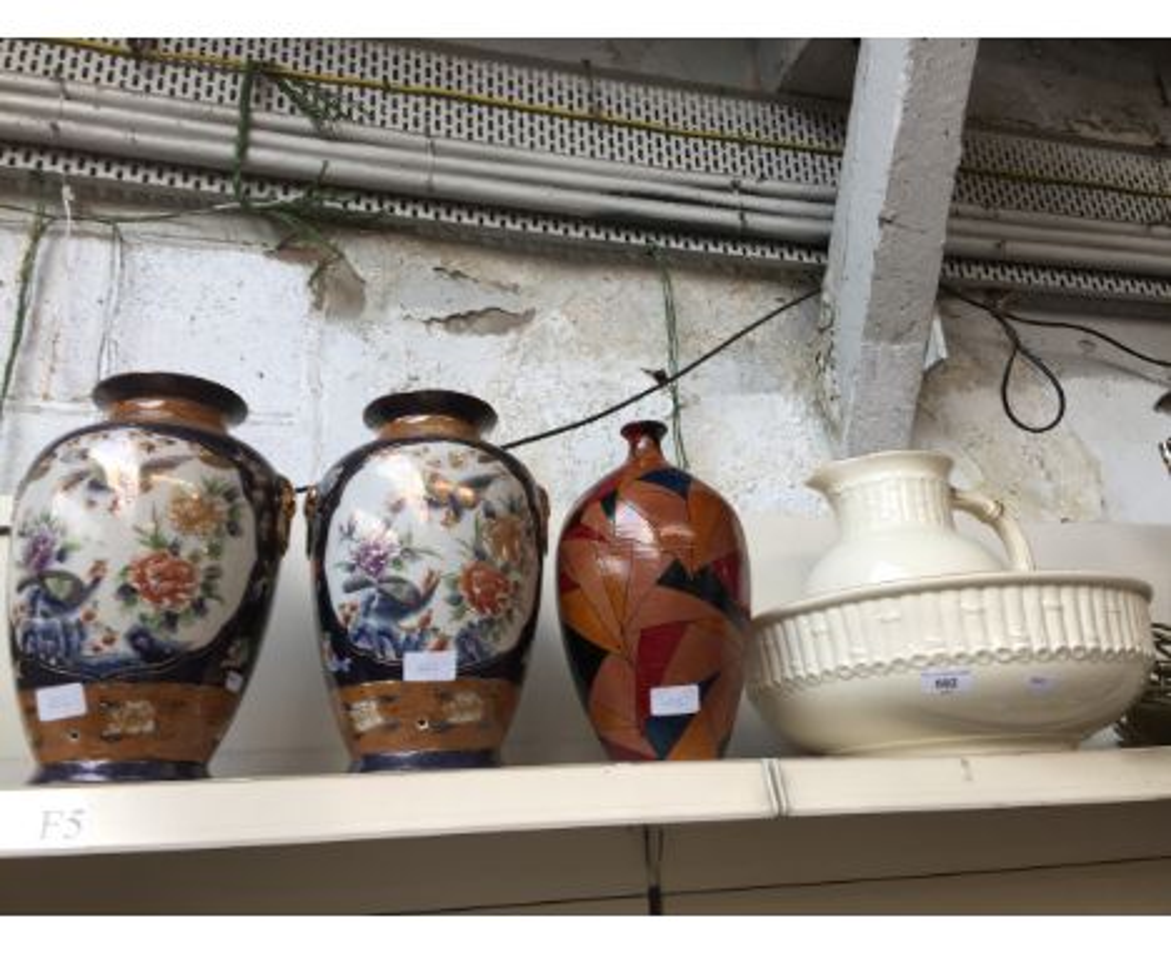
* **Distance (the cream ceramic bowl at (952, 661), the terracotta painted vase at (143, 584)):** 2.4 ft
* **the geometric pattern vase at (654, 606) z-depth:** 4.8 ft
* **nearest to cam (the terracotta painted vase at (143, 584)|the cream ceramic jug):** The terracotta painted vase
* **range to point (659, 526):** 4.9 ft
